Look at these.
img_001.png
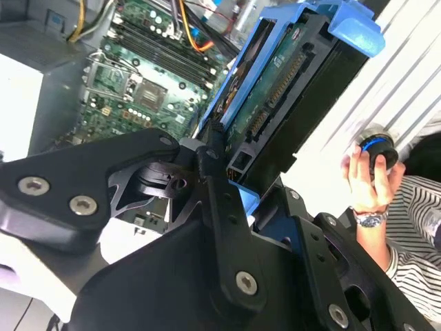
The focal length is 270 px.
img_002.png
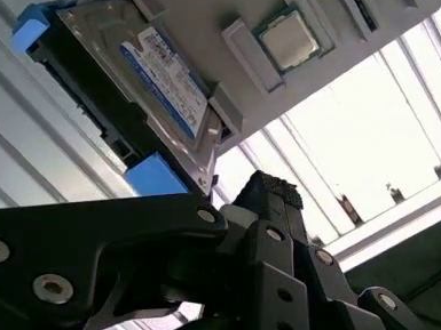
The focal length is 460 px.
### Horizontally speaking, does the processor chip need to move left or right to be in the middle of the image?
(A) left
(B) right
A

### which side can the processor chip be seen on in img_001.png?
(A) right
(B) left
B

